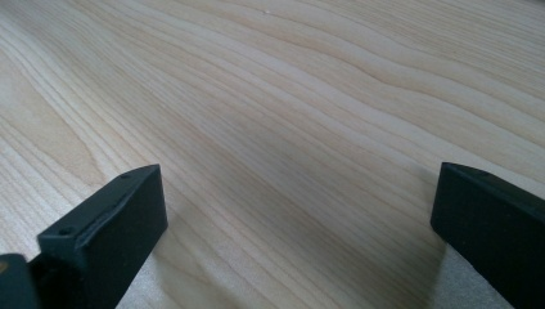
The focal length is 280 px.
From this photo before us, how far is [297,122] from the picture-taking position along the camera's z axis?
100 mm

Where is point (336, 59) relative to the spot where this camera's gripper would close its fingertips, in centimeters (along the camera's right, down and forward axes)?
(1.7, -4.5, 0.2)

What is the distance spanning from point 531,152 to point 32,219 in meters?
0.162

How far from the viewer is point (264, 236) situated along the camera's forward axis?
0.267 ft

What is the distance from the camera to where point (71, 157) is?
9.3 cm

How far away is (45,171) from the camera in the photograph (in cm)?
9.1

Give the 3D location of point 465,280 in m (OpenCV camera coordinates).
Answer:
(0.053, 0.035, 0.076)

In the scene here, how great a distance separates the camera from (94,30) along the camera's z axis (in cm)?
12.2

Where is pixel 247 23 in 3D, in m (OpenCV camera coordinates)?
(-0.011, -0.058, 0.124)

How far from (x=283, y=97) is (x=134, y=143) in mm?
55

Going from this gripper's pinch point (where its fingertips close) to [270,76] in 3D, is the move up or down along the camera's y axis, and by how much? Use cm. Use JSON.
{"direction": "up", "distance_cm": 3.7}

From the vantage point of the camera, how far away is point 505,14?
0.127 metres

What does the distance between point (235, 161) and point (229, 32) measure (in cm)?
6.3

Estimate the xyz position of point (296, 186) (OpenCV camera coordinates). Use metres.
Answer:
(0.008, 0.010, 0.089)

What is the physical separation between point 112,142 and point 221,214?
0.155 ft

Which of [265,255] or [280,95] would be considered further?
[280,95]

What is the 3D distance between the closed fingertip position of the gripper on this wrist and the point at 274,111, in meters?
0.026

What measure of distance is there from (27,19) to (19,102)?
49mm

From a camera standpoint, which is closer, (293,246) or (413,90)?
(293,246)

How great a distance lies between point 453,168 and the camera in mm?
72

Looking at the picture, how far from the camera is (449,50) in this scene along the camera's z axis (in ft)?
0.383

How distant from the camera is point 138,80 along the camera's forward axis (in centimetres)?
10.9

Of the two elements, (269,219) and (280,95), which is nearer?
(269,219)

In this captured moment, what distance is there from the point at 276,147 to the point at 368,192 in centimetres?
3.3

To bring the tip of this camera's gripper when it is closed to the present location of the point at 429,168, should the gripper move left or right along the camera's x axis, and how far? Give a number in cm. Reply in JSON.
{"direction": "right", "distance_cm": 4.3}

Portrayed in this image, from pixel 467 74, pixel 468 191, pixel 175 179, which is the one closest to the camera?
pixel 468 191

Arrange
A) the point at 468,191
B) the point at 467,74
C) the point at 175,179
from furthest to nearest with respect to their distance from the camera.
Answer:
the point at 467,74 → the point at 175,179 → the point at 468,191
